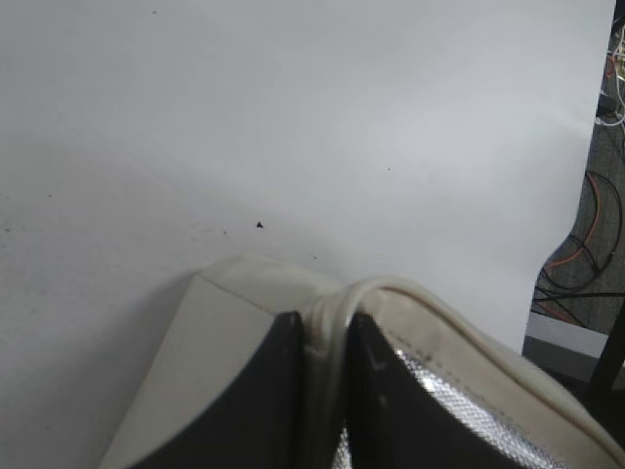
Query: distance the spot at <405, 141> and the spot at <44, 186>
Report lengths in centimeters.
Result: ~20.9 cm
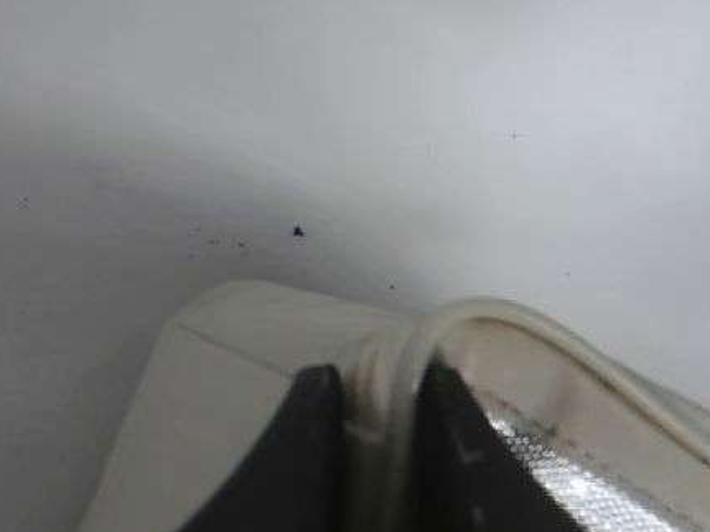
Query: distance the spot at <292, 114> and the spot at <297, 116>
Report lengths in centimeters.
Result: ~0.2 cm
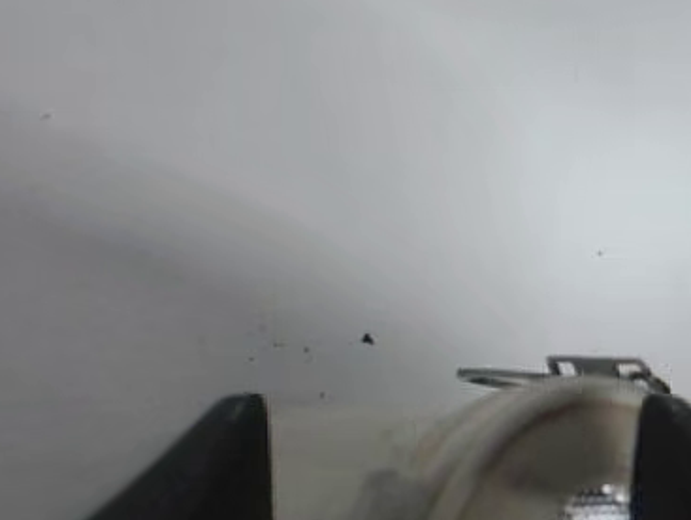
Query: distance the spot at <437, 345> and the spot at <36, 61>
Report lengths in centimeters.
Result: ~14.2 cm
